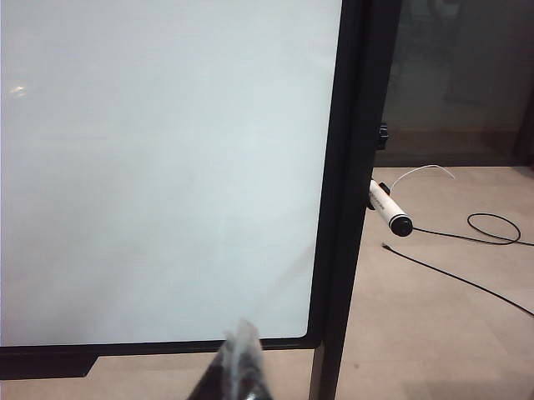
> Suppose the gripper grabbed at its current spot and missed the pen located at x=389, y=208; from the camera's view, was the miss to the right or left of the pen located at x=389, y=208? Format: JSON
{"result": "left"}
> Which side of the gripper, left or right, faces toward the pen located at x=389, y=208 in the camera image? Format: JSON
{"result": "right"}
